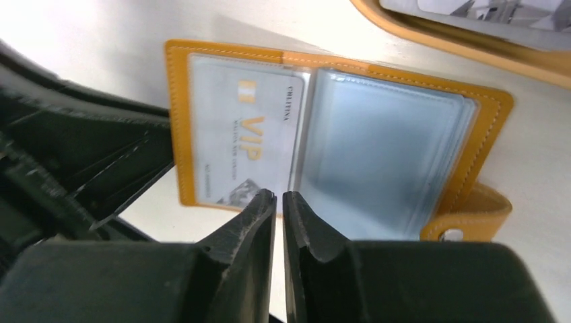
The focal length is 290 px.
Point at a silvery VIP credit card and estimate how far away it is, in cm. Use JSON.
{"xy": [246, 101], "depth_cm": 15.0}
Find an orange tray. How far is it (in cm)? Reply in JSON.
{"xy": [544, 65], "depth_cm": 7.8}
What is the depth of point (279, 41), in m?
0.150
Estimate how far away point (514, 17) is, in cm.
7.9
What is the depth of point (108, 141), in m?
0.149
